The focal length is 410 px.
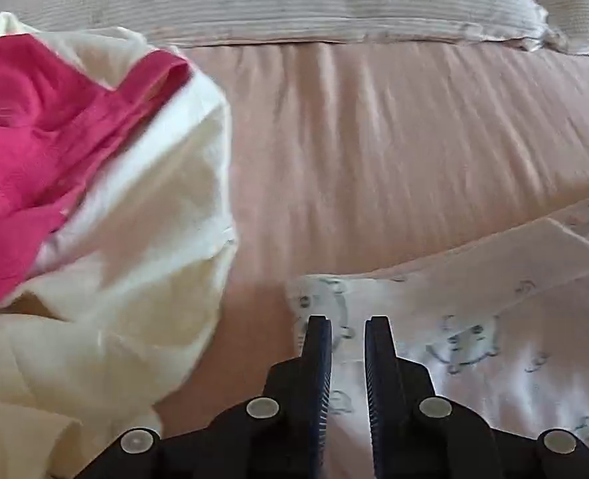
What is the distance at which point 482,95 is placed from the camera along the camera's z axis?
0.843ft

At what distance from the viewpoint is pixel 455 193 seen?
0.20m

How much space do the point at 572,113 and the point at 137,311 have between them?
0.32 meters

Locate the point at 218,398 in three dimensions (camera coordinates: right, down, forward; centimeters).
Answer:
(-3.0, 6.0, 14.6)

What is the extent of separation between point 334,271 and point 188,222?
66 millimetres

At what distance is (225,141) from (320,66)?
0.12 metres

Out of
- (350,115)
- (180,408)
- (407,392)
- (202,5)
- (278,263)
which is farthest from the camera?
(202,5)

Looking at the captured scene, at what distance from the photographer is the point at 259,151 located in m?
0.22

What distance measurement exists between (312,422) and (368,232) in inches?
4.94

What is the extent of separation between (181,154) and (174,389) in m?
0.11

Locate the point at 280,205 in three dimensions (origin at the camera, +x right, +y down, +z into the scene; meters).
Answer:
(-0.007, -0.016, 0.200)

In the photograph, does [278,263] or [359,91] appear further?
[359,91]

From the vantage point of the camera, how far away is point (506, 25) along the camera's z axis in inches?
12.40

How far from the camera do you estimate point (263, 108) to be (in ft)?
0.81

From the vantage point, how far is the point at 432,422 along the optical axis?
0.07m

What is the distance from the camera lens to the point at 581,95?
268 millimetres

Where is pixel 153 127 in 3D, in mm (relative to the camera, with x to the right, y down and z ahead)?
(-75, -57, 199)

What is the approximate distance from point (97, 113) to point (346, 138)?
0.14m

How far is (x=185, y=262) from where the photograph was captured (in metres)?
0.17

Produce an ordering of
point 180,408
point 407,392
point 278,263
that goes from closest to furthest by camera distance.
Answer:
1. point 407,392
2. point 180,408
3. point 278,263

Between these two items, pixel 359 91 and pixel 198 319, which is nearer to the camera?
pixel 198 319

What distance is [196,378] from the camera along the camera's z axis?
0.494 feet

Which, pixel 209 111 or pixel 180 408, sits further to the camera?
pixel 209 111
